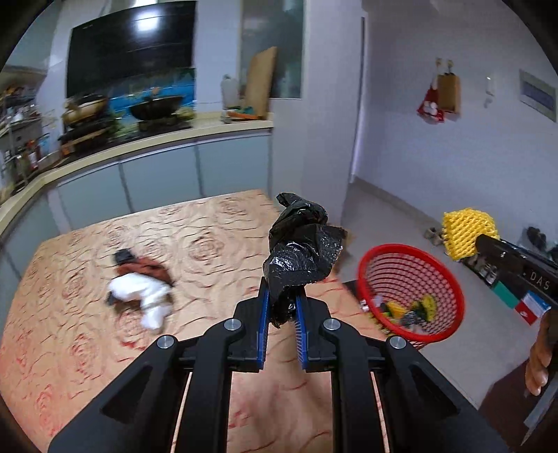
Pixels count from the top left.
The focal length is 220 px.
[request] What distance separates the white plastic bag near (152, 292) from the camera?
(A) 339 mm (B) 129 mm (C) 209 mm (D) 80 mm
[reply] C
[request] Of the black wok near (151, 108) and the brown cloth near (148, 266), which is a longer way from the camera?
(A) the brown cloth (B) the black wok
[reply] B
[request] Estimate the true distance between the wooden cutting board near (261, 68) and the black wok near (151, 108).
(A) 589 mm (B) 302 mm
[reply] A
